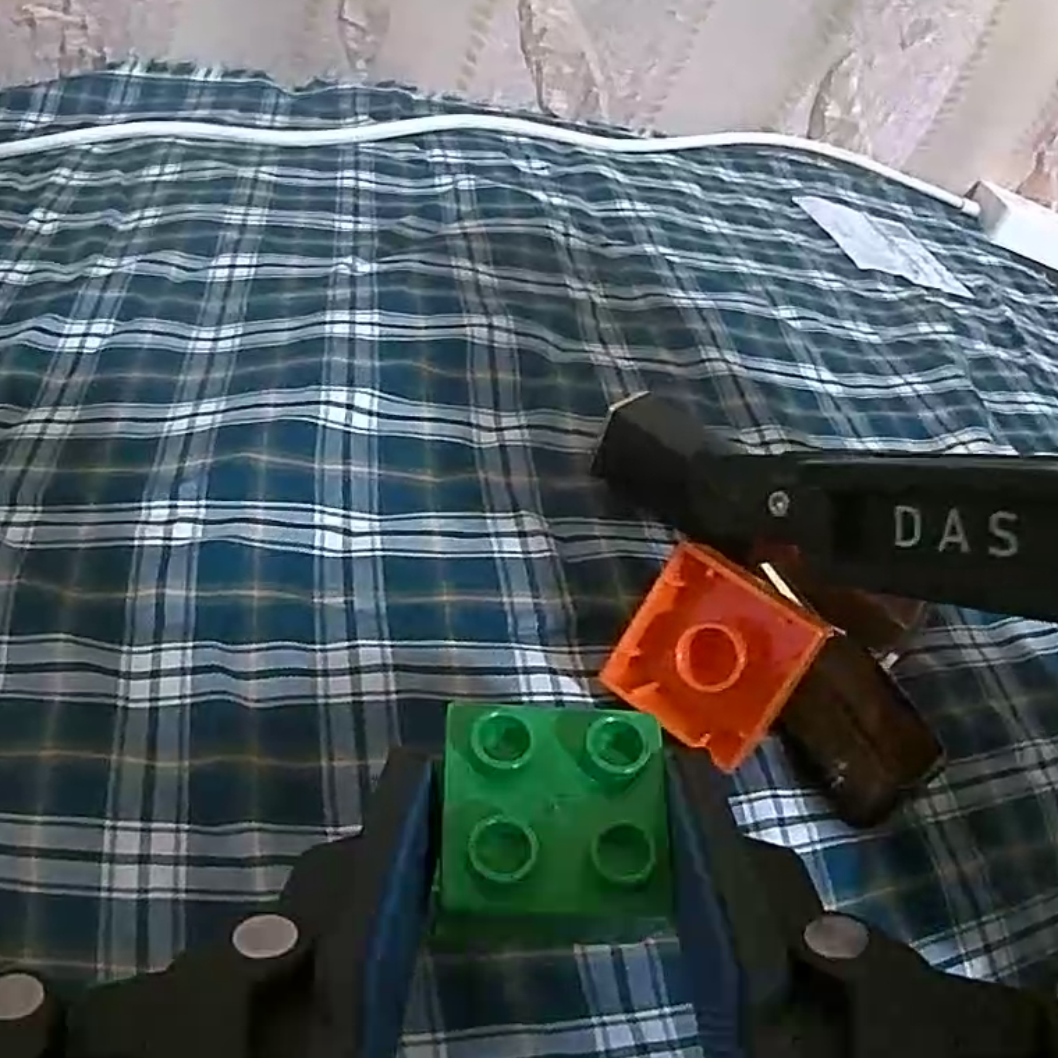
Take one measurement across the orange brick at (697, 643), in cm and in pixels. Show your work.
Real span ≈ 3.4 cm
Endpoints: (640, 603), (786, 706)
Span in the image = √((786 - 640)² + (706 - 603)²) = 179 px
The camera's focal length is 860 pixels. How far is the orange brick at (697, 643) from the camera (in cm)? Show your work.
Depth = focal length × real span / span in the image = 860 × 3.4 / 179 = 16.3 cm
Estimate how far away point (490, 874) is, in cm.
10.2
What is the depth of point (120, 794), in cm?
13.0
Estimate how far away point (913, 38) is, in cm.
37.6
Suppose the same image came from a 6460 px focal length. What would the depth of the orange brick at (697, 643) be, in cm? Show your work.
Depth = focal length × real span / span in the image = 6460 × 3.4 / 179 = 122.7 cm
